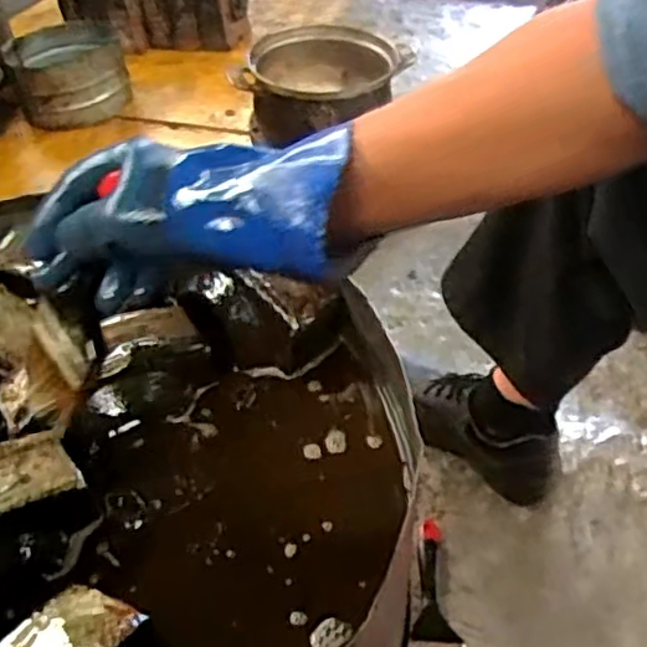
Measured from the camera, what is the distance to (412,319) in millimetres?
1146

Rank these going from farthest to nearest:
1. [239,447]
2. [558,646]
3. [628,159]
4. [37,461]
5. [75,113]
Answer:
1. [75,113]
2. [558,646]
3. [239,447]
4. [37,461]
5. [628,159]

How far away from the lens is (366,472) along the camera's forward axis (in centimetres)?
54.7

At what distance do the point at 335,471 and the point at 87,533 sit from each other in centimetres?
17.8

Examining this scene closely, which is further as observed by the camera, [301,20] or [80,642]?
[301,20]

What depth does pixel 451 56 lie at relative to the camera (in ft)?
6.665

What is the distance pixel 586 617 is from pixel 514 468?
0.168 metres

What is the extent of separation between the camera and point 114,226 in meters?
0.419

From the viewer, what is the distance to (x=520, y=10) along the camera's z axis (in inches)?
84.13

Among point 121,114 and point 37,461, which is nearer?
point 37,461

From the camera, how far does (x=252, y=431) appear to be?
58.4 centimetres

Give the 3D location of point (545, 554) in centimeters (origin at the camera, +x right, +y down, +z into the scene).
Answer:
(25.0, 25.9, 84.7)

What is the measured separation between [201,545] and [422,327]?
679 mm

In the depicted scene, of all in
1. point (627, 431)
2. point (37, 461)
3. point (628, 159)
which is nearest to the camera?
point (628, 159)

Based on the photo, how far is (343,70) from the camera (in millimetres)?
1332

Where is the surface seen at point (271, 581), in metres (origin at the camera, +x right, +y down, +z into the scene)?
(-0.034, 0.169, 0.494)

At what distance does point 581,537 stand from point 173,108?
4.466 ft

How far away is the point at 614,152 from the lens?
380 mm

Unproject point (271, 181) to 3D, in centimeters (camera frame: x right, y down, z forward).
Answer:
(-2.8, -7.5, 38.7)

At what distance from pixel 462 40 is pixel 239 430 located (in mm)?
1805

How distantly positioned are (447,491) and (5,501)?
0.549 metres

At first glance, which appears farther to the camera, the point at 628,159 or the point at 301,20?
the point at 301,20

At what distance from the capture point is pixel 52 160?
161.9 cm
